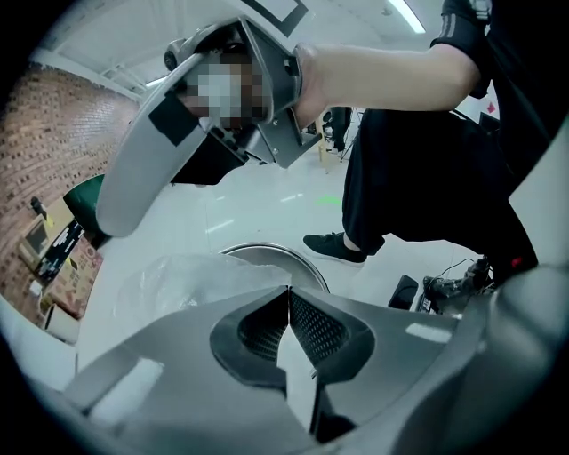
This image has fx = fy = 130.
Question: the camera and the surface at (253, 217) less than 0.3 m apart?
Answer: no

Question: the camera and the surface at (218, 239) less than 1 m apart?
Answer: yes

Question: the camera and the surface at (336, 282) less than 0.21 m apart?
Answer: no

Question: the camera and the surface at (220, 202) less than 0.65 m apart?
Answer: no

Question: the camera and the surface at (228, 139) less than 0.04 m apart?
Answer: no

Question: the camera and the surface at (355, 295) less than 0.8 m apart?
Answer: yes

